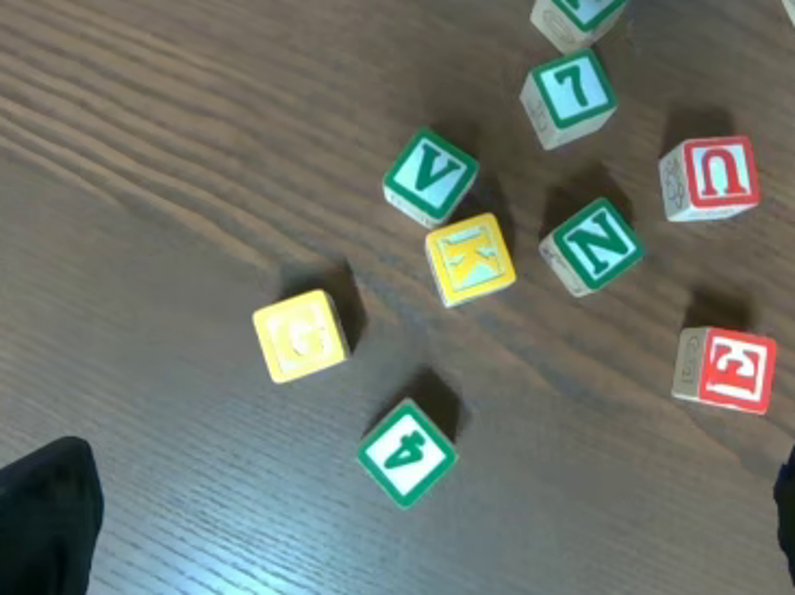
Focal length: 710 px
The real-world width of the plain-looking yellow block seen at column 294, row 324 is close to 3.2 cm.
The distance from the camera to the red-lettered cube seen at column 724, row 370 comes out to 28.3 cm.
